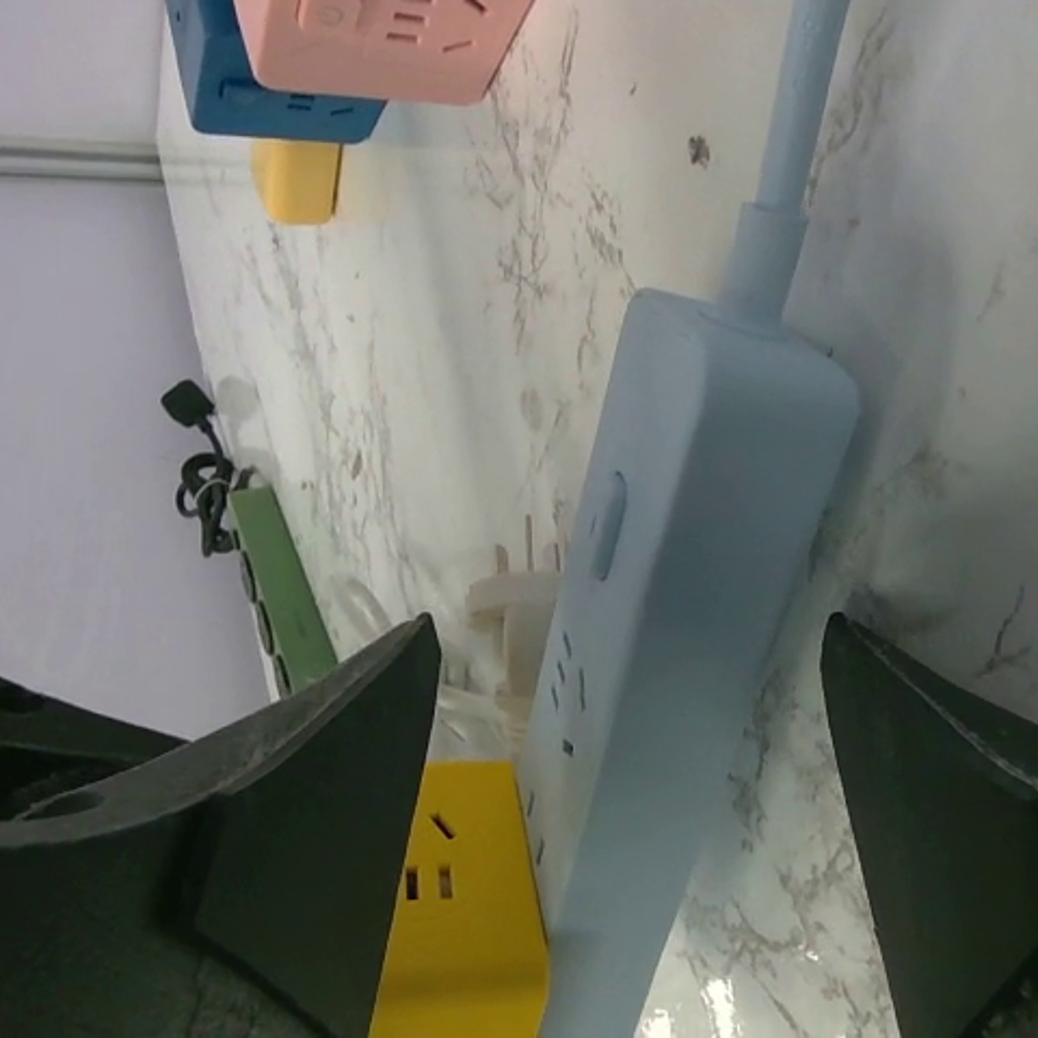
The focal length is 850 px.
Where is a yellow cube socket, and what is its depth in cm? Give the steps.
Position in the image: (295, 174)
Edges: (254, 179), (338, 186)
Apparent size = √((338 - 254)² + (186 - 179)²) = 84 px
True size ≈ 3.5 cm
Distance = focal length · true size / apparent size = 850 · 3.5 / 84 = 35.4 cm
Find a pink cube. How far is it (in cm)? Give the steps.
Position in the image: (435, 52)
Edges: (249, 51), (504, 51)
Apparent size = 504 - 249 = 255 px
True size ≈ 6.1 cm
Distance = focal length · true size / apparent size = 850 · 6.1 / 255 = 20.3 cm
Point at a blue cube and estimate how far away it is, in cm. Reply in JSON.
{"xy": [228, 107], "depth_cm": 27.2}
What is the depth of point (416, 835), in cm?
17.4
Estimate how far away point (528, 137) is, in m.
0.21
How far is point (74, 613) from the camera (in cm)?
76.5
